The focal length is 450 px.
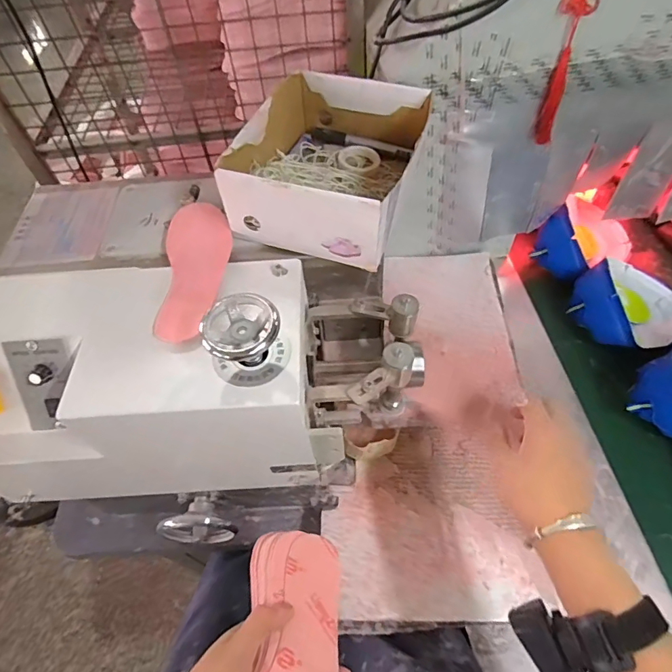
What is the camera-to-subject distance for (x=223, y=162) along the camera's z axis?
1.525 ft

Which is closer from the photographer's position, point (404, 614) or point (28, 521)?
point (404, 614)

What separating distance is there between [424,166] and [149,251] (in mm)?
410

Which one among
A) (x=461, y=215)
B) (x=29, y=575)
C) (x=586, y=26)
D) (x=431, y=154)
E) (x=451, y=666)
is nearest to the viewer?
(x=451, y=666)

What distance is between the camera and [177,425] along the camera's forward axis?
629 millimetres

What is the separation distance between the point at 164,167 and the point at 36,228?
1.043ft

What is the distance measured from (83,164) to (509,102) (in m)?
0.703

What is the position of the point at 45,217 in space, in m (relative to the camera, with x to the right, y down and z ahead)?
(-0.370, -0.151, 0.578)

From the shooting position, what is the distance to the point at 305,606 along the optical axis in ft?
1.352

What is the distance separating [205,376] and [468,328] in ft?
1.580

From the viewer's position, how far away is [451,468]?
2.025 ft

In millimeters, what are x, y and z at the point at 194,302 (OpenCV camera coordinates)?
(-142, -34, 455)

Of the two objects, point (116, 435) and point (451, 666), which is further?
point (116, 435)

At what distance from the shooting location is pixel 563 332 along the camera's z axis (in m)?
0.780

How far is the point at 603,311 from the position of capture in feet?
2.372

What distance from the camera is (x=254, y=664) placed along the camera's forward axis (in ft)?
1.232

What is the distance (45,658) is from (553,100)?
5.131 ft

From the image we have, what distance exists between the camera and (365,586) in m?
0.538

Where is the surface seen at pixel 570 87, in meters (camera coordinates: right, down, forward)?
(0.311, -0.329, 0.603)

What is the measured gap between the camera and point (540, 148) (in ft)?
2.212

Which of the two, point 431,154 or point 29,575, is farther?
point 29,575

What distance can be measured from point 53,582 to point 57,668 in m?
0.203

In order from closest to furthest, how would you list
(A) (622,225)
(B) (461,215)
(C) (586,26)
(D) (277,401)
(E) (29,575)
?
(D) (277,401), (C) (586,26), (B) (461,215), (A) (622,225), (E) (29,575)
